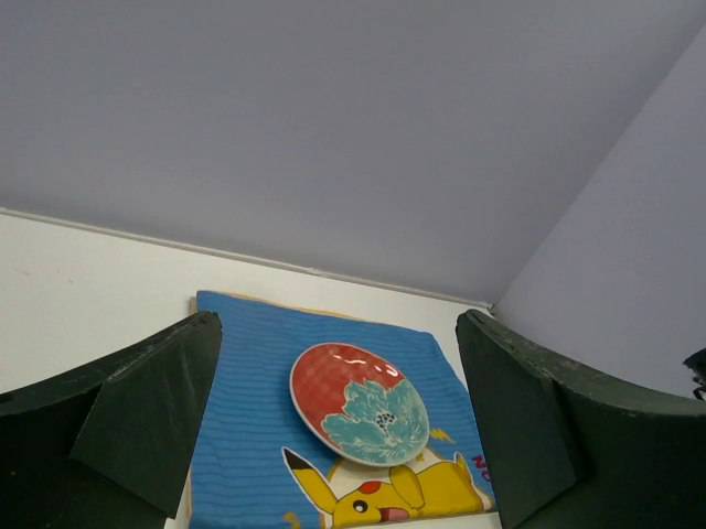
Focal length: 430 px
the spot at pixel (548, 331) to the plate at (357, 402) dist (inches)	24
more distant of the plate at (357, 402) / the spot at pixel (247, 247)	spot at pixel (247, 247)
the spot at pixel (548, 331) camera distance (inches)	41
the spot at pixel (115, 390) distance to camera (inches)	3
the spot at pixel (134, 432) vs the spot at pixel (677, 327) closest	spot at pixel (134, 432)
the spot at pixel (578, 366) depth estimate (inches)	4
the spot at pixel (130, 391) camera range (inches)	4
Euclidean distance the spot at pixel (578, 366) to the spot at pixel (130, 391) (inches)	4
